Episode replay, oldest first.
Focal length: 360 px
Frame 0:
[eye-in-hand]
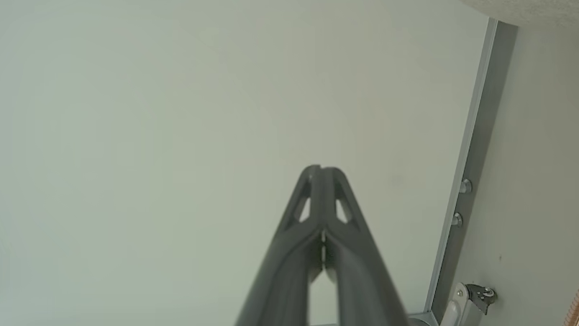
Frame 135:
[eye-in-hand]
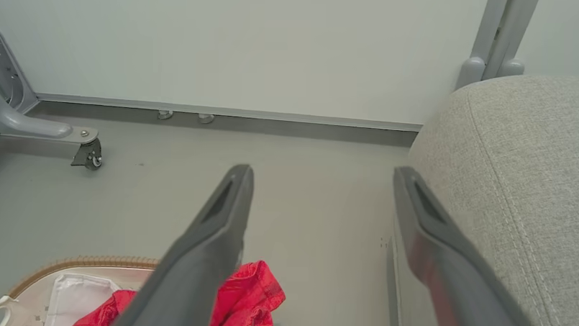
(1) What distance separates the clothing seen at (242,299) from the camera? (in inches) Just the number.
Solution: 15.5
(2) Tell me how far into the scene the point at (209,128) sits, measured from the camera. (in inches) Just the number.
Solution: 36.3
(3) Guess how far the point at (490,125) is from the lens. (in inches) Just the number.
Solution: 12.6
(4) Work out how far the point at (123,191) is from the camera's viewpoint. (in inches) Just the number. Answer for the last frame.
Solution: 30.2
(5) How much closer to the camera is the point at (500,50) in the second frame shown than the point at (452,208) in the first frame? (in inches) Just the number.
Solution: 10.3
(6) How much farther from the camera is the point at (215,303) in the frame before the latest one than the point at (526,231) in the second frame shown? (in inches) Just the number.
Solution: 29.7
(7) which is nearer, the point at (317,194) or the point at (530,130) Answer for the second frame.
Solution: point at (530,130)
